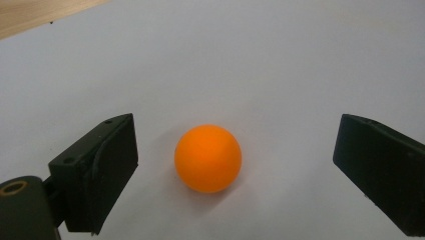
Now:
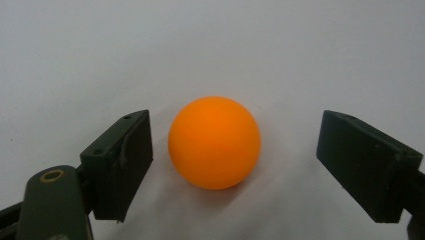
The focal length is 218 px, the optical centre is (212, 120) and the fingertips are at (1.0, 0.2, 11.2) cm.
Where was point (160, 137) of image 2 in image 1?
[166, 152]
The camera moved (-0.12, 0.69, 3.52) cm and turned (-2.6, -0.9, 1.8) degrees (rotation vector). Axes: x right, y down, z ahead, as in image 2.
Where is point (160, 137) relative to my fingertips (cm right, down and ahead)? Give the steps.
Match in image 1: (166, 152)
Lens distortion: small, but there's too little parallax to triangulate reliably
Depth by eye: about 11.9 cm
Right of the camera = (x - centre x) * depth / focal length = (160 - 212) * 11.9 / 218 = -2.8 cm
Down from the camera = (y - centre y) * depth / focal length = (137 - 120) * 11.9 / 218 = 0.9 cm
From the fingertips = (right, down, depth) - fingertips = (-2.8, 0.9, 11.9) - (1.0, 0.2, 11.2) = (-3.8, 0.7, 0.7) cm
Between the fingers? maybe
